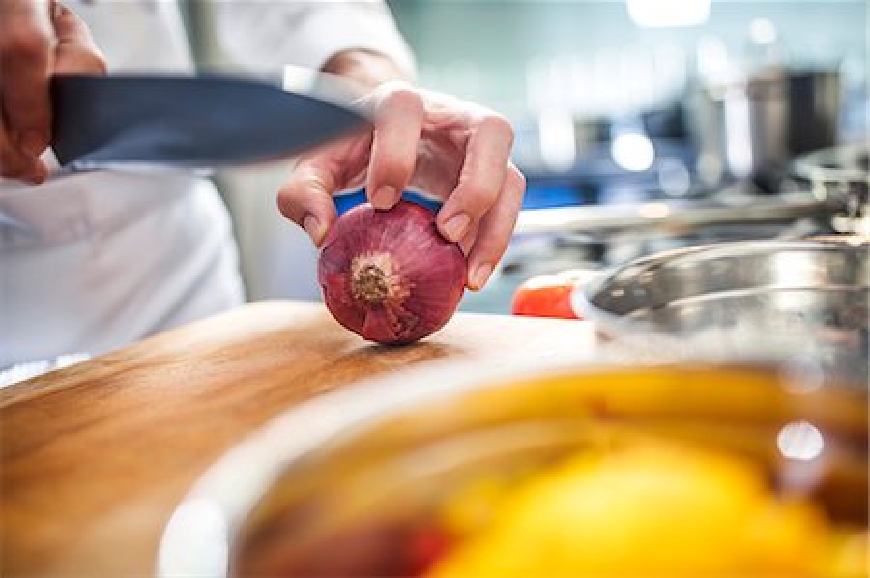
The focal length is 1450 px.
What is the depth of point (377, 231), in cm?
102.1
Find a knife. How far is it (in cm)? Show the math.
Location: (188, 122)
Opposite edges: (53, 126), (366, 118)
Size in the image = √((366 − 53)² + (126 − 118)²) = 313 px
True size ≈ 19.8 cm
Depth = focal length × true size ÷ size in the image = 1450 × 19.8 ÷ 313 = 91.7 cm
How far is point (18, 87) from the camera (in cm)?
91.3
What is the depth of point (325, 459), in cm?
68.1
